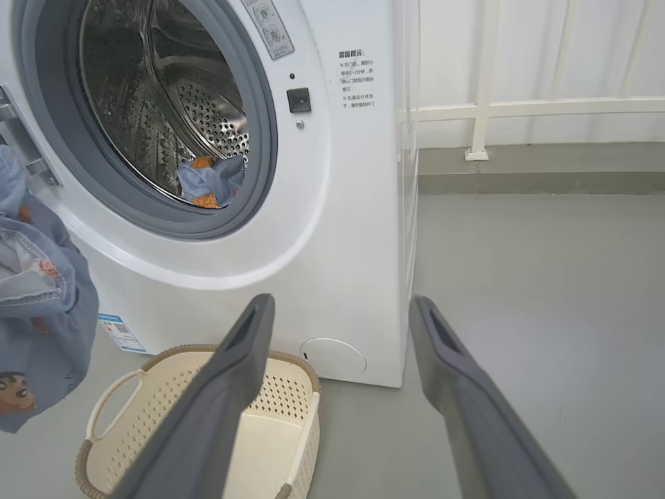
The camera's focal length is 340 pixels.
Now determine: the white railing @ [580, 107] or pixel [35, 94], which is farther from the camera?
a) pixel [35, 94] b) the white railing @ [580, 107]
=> b)
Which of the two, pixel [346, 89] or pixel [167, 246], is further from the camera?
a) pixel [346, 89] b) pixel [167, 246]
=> b)
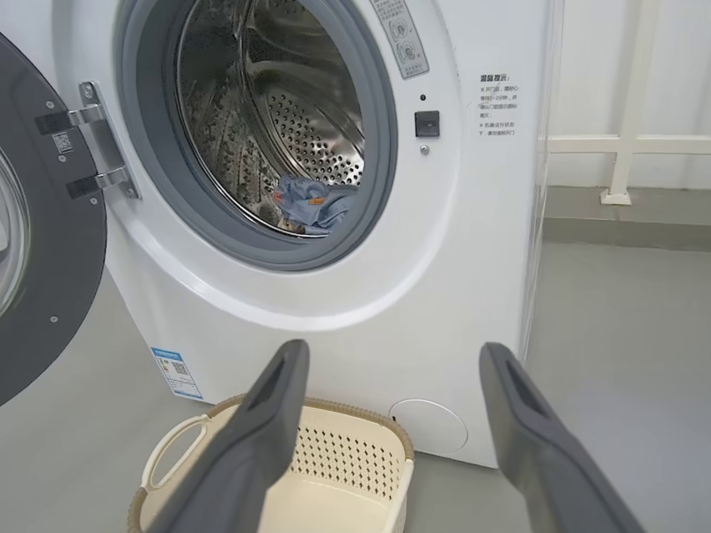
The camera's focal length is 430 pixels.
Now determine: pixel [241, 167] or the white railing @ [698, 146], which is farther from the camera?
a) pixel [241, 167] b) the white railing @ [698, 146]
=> b)
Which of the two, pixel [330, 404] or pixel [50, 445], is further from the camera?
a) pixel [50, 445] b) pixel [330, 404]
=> a)
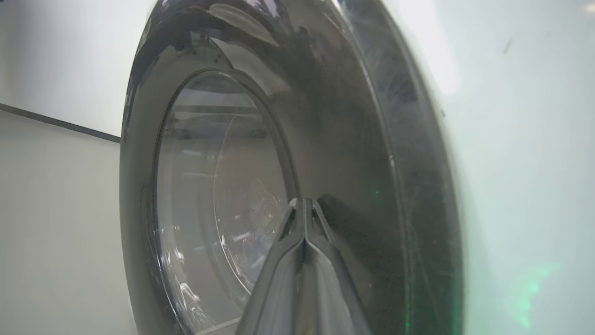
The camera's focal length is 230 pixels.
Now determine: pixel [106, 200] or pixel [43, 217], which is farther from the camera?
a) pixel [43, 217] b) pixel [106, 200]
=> b)
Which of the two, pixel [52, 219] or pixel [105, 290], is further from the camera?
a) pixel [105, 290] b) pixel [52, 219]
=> b)
